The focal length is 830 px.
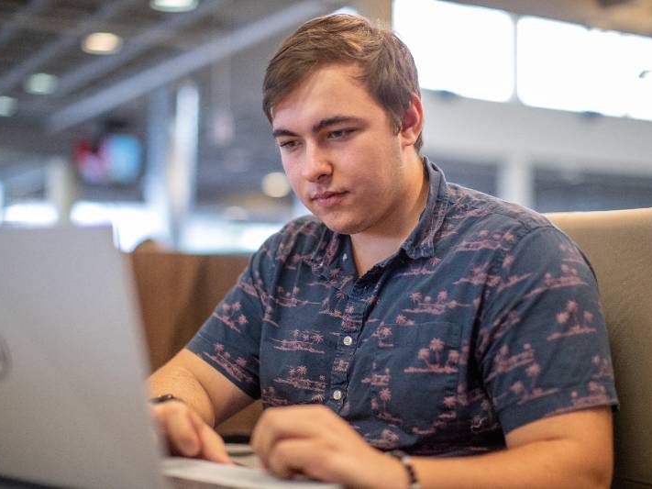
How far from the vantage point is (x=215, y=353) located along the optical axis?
1510 mm

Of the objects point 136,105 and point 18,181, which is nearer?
point 136,105

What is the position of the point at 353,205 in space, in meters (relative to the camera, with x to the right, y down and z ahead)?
(0.04, -0.06, 1.30)

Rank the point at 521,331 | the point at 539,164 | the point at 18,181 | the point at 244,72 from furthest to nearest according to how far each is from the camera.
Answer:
the point at 18,181 → the point at 539,164 → the point at 244,72 → the point at 521,331

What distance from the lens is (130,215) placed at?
1611 cm

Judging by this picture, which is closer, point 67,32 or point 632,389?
point 632,389

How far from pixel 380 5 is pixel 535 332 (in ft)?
3.93

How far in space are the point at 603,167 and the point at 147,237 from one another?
839cm

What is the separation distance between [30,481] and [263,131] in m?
11.6

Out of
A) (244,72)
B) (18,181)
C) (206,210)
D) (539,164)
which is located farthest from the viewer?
(206,210)

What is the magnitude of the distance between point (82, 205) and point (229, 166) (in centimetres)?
371

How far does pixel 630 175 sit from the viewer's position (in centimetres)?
1028

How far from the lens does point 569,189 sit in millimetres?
14490

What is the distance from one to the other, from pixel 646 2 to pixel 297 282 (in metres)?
1.39

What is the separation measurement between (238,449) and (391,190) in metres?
0.66

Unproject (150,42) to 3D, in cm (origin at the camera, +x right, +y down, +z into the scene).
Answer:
(-166, -192, 791)

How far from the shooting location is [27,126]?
1124cm

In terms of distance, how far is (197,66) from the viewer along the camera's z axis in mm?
8876

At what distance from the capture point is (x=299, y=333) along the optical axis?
1.39 meters

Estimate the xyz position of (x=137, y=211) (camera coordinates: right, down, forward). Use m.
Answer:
(-3.77, -0.66, 16.63)

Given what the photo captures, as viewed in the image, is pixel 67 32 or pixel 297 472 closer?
pixel 297 472

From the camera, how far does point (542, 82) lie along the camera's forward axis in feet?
17.6

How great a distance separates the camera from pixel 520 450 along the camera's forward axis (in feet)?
3.21
